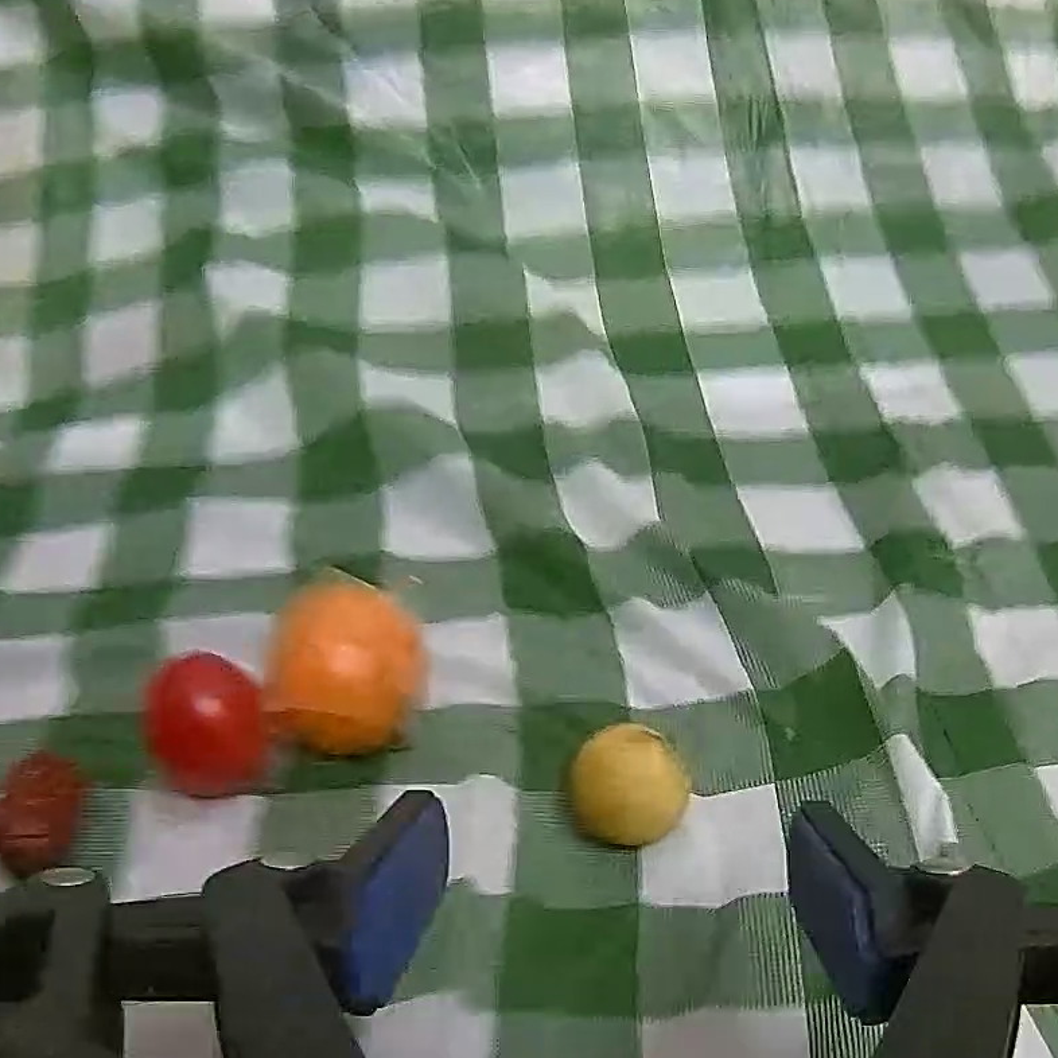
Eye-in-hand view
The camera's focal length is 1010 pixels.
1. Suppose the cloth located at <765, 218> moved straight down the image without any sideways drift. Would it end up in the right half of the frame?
yes
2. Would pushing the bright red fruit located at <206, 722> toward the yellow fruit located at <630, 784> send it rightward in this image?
yes
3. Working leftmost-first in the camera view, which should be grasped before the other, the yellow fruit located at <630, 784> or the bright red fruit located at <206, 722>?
the bright red fruit
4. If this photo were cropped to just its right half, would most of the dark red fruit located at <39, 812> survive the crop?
no
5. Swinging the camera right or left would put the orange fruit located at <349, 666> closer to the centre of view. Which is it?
left
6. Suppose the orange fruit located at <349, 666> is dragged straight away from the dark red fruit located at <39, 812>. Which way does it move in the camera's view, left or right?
right
